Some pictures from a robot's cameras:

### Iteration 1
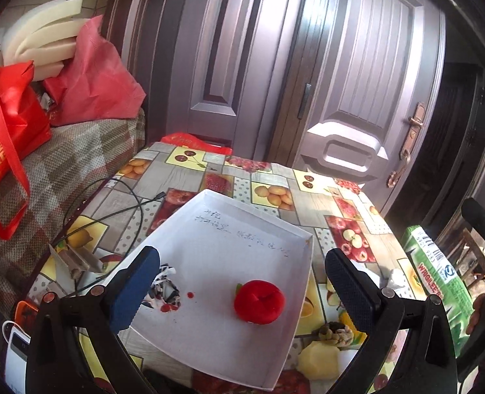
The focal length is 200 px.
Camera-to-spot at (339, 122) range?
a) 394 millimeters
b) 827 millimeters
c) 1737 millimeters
b
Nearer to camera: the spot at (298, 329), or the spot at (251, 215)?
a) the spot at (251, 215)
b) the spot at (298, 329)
b

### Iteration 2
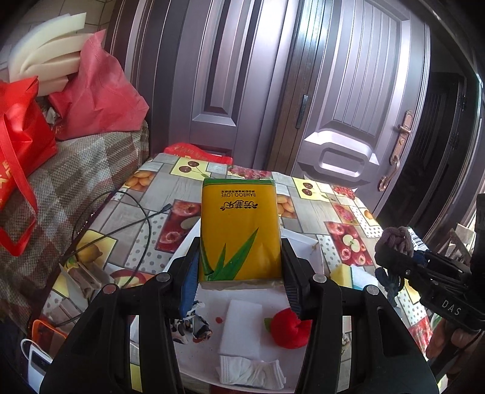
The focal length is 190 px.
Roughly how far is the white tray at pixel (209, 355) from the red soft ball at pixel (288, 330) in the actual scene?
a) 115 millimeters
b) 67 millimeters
a
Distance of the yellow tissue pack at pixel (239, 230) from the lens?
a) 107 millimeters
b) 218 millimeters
a
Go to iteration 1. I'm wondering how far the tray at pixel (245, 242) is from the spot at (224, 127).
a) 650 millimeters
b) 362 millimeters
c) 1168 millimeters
a
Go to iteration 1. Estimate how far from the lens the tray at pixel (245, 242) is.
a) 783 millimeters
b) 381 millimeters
b
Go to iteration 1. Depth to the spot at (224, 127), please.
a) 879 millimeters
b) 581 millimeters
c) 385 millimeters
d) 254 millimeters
a
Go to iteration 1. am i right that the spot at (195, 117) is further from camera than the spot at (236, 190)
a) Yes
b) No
a
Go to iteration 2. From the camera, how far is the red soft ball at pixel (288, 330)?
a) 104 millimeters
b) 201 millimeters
b
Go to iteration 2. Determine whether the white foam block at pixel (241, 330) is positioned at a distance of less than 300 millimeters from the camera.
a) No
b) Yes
b
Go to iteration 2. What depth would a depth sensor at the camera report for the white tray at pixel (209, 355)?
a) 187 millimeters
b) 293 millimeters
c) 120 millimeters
a
